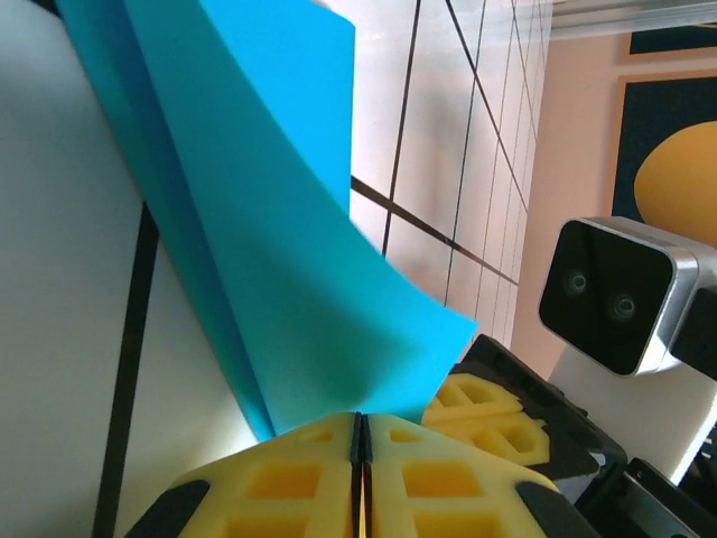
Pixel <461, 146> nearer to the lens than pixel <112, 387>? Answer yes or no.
No.

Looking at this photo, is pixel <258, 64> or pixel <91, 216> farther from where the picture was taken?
Pixel <258, 64>.

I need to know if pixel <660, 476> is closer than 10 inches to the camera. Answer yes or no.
Yes.

